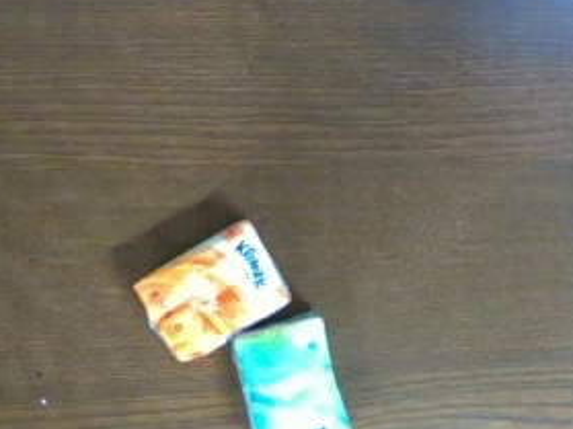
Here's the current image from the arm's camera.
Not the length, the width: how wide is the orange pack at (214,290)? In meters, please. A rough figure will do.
0.05 meters
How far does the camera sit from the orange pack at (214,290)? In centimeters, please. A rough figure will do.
37 centimeters
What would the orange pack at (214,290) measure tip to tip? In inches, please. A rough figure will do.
3 inches
